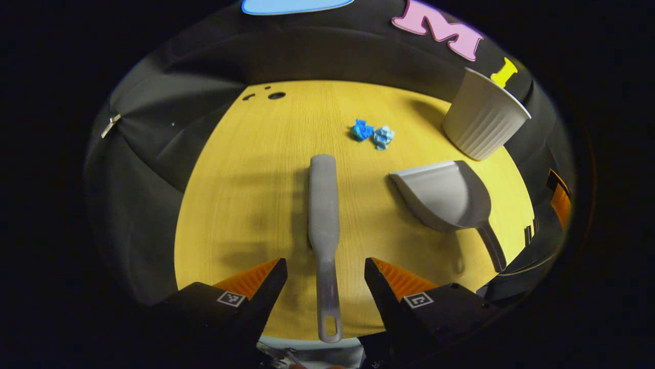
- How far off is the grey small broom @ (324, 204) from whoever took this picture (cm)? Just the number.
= 18.3
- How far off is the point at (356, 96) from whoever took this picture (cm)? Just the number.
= 39.8
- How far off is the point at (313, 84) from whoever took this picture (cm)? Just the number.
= 42.0
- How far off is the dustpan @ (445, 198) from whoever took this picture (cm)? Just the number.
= 24.5
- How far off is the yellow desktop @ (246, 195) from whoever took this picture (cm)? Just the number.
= 22.5
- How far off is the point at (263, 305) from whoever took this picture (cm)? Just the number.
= 7.4
